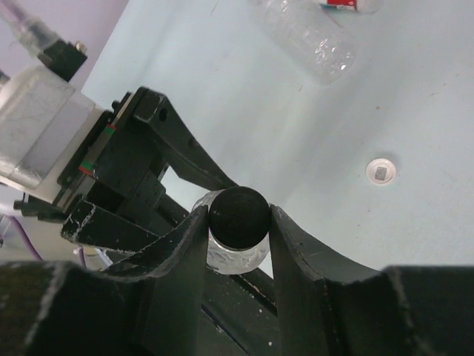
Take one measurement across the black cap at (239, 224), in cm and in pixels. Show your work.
Real size ≈ 2.9 cm
Edges: (239, 187), (239, 249)
Size in the image = 249 - 187 = 62 px
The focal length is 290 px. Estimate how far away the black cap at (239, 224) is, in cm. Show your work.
Depth = focal length · real size / size in the image = 290 · 2.9 / 62 = 13.6 cm
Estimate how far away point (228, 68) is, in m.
0.460
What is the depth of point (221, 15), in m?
0.489
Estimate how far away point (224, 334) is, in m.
0.375
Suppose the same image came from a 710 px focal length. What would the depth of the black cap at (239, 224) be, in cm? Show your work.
Depth = focal length · real size / size in the image = 710 · 2.9 / 62 = 33.2 cm
